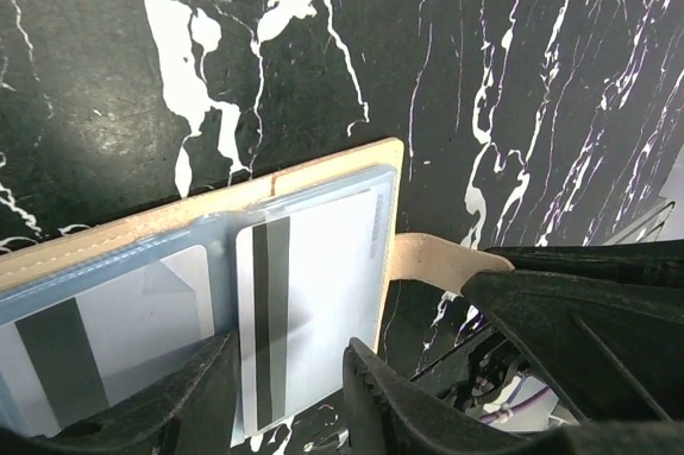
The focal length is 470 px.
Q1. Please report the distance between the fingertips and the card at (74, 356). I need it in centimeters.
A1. 6.4

